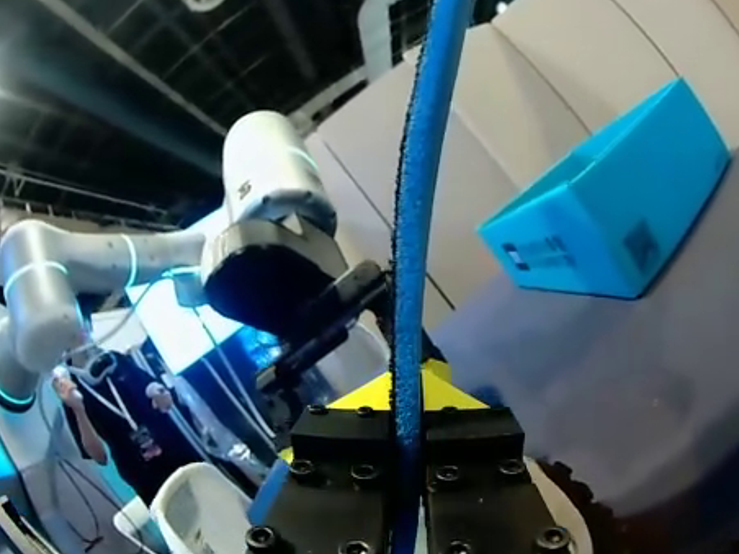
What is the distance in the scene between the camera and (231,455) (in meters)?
2.254

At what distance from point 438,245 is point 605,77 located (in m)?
1.548

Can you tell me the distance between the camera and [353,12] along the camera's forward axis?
394.8 centimetres

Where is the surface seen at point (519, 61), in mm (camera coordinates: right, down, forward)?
(932, -1379, 1737)

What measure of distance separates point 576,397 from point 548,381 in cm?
5.5

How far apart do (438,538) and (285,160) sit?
303 mm

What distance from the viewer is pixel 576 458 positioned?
18.0 cm

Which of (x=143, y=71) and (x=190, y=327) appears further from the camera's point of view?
(x=143, y=71)

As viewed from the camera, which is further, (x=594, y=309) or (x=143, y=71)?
(x=143, y=71)

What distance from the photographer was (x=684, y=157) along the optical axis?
0.850ft

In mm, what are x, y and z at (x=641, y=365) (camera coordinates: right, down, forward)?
(206, 75, 199)

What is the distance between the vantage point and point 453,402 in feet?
0.307

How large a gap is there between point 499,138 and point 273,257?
1799 millimetres

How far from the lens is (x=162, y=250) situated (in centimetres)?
54.7

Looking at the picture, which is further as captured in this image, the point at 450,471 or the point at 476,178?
the point at 476,178

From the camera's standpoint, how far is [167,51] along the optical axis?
3062mm

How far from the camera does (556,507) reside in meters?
0.094
